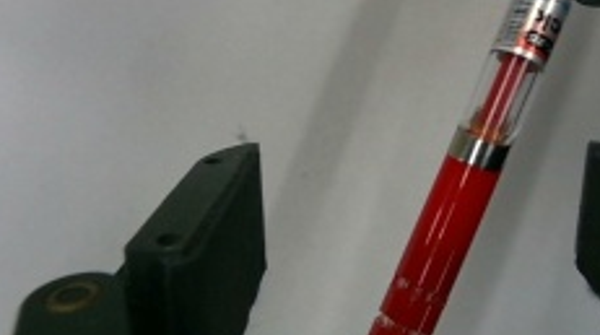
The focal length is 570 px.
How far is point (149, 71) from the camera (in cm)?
18.7
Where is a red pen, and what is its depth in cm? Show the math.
Location: (466, 180)
Edges: (441, 163), (494, 186)
Span in pixels = √((494 - 441)² + (186 - 163)²) = 58 px
Actual span ≈ 1.1 cm
Distance = focal length × actual span / span in pixels = 570 × 1.1 / 58 = 10.8 cm
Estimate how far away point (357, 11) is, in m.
0.19
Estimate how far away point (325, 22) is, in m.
0.19
